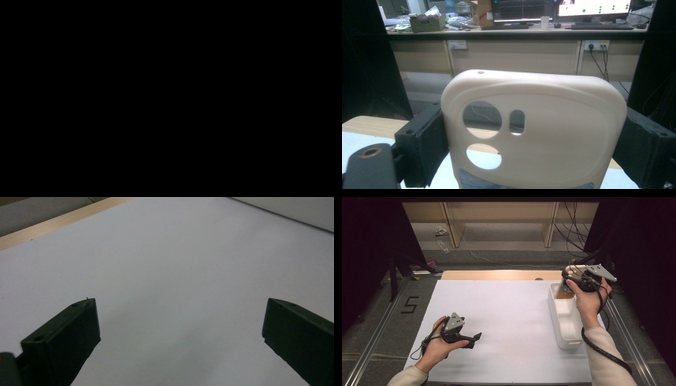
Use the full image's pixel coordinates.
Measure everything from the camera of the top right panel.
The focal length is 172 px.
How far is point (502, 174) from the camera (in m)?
0.085
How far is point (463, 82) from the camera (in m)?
0.073
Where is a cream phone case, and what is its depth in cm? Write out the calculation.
Position in the image: (563, 130)
Edge pixels: (446, 129), (621, 129)
Apparent size = 621 - 446 = 175 px
Physical size ~ 7.8 cm
Distance = focal length * physical size / apparent size = 172 * 7.8 / 175 = 7.7 cm
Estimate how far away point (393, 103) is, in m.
1.405
